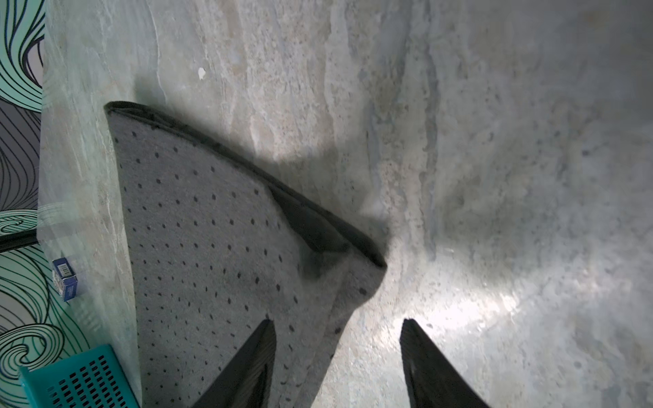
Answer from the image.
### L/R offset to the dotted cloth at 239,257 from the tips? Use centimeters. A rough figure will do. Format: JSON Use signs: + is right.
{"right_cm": -7}

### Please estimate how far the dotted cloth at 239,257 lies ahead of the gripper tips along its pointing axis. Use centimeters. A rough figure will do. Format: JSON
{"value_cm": 8}

